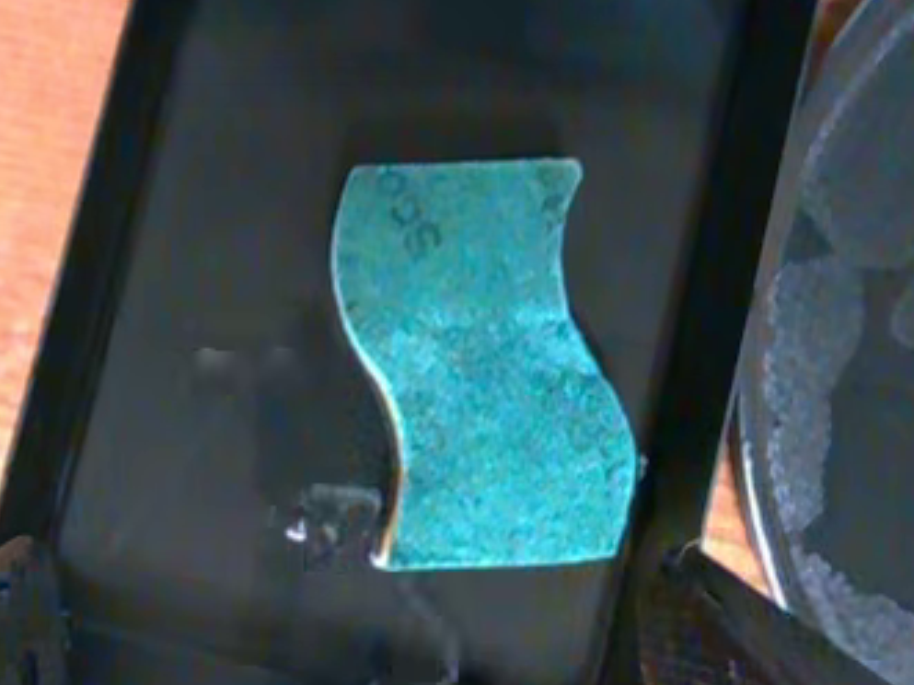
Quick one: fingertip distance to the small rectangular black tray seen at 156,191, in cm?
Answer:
It measures 20.3 cm.
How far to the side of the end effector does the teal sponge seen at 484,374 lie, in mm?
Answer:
From here, 39 mm to the right.
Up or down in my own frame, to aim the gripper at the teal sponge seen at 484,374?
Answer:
It's down.
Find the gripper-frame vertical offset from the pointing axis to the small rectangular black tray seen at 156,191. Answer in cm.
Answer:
It's 2.8 cm down.
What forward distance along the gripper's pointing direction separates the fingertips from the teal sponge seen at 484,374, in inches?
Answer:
Close to 6.1 in.
